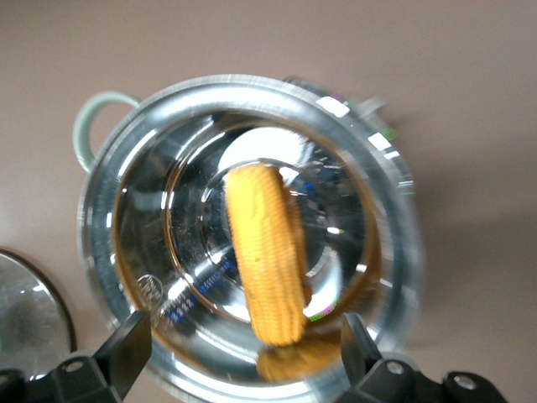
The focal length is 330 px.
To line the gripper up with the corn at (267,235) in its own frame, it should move 0.9 cm to the right and 3.0 cm up.
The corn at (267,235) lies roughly 7.1 cm from the fingertips.
